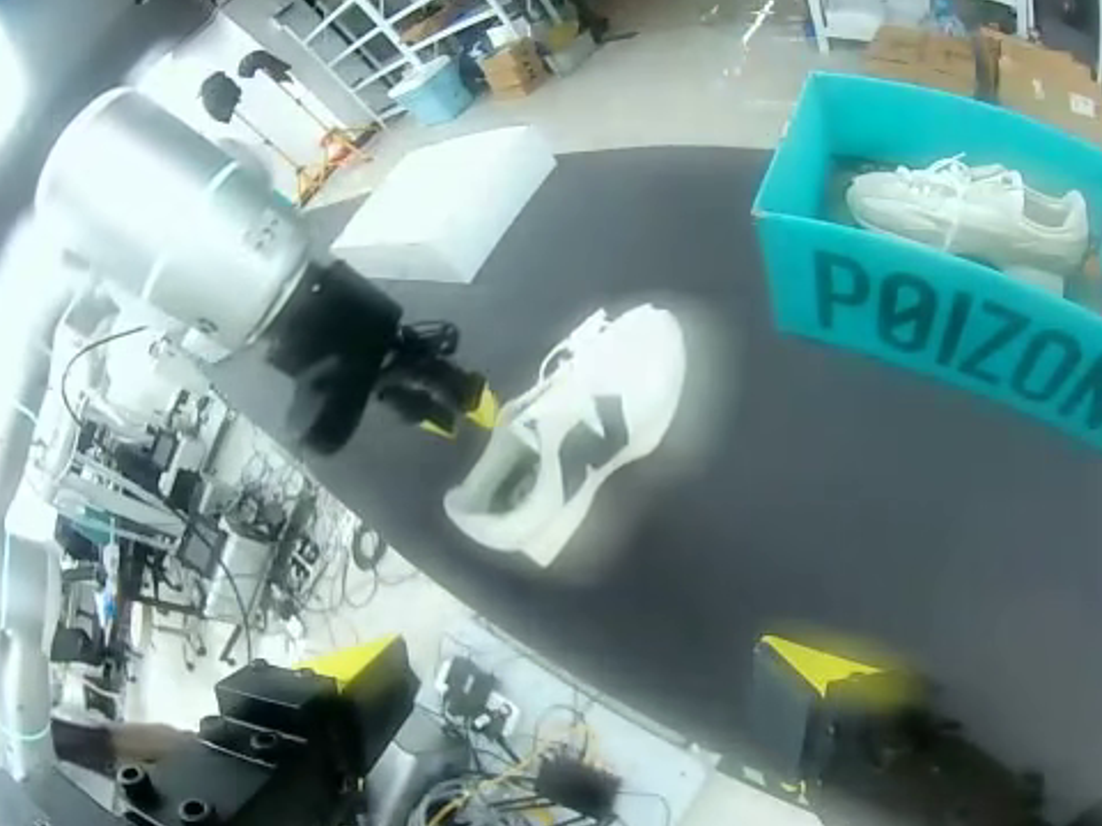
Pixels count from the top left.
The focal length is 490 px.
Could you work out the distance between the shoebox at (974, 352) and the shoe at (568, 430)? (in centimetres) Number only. 36.7
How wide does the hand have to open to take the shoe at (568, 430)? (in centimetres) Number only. 11.2
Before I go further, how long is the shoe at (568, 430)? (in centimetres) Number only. 29.0
